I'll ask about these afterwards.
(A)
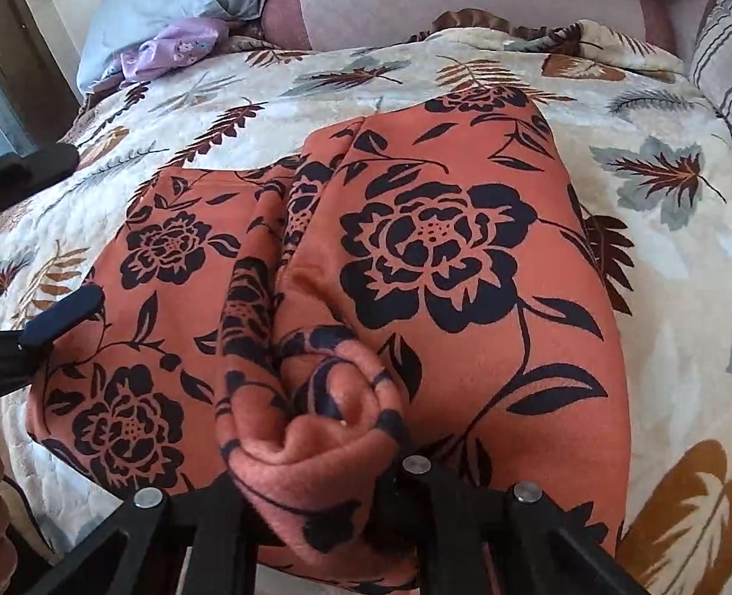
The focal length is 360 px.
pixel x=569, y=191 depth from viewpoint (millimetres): 137
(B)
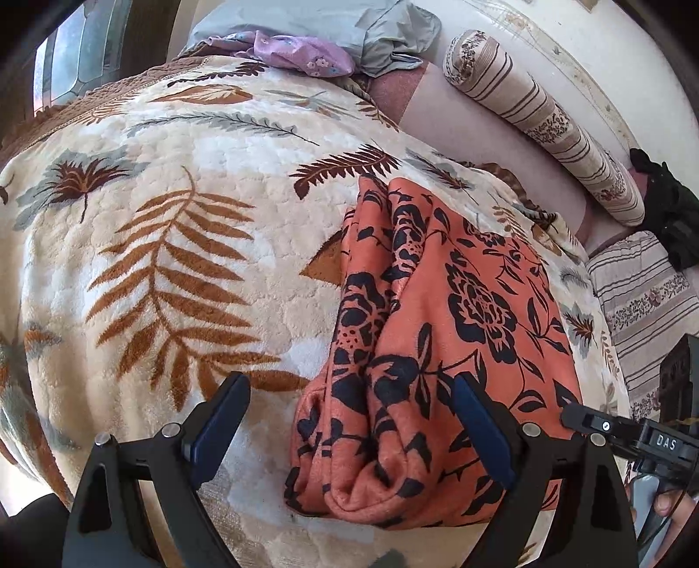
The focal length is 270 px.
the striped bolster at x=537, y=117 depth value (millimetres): 376
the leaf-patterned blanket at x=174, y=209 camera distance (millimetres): 149
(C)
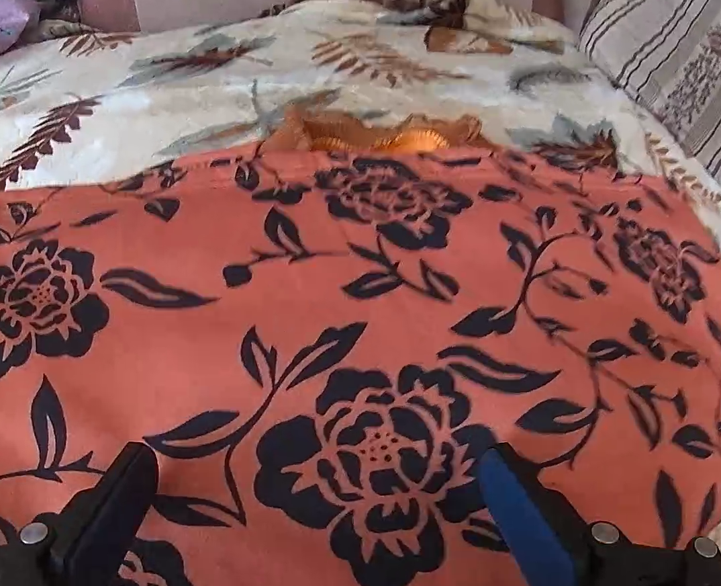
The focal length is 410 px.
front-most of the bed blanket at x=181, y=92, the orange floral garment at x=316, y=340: orange floral garment
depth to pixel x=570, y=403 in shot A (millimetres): 92
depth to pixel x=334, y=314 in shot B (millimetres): 166
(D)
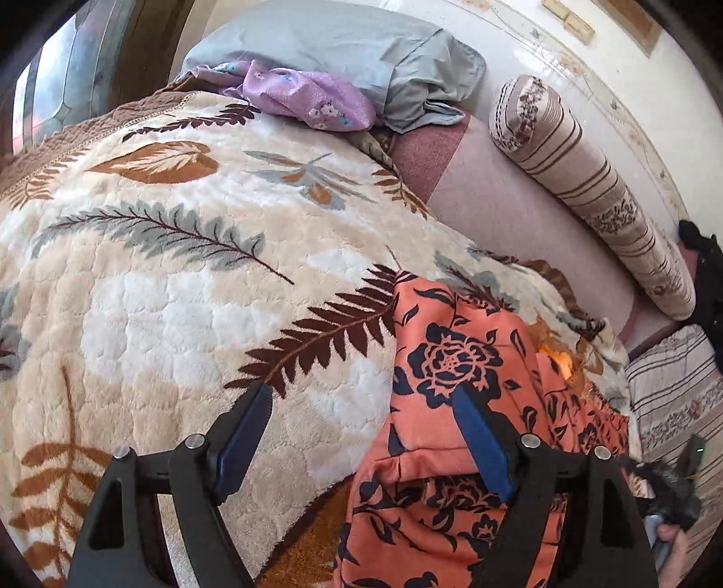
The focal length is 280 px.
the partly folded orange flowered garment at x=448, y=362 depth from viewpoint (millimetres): 188
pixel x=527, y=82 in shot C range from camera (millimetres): 404
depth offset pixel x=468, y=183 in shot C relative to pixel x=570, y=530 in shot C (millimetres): 151
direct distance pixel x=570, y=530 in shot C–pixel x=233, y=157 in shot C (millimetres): 227
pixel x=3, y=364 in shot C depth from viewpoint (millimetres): 110
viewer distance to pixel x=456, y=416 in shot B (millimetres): 96
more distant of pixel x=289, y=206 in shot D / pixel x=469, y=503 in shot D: pixel x=289, y=206 in shot D
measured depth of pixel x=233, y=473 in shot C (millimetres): 106
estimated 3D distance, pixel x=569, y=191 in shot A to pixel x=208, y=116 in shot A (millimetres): 415
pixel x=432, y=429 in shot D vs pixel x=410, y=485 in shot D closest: pixel x=410, y=485 in shot D
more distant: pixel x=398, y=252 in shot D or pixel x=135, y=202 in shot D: pixel x=398, y=252 in shot D
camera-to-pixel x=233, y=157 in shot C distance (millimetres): 217
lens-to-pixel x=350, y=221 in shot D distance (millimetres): 282
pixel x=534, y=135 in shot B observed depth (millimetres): 436
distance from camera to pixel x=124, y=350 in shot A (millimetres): 161
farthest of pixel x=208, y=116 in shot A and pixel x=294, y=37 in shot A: pixel x=294, y=37 in shot A
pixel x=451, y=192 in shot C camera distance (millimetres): 209
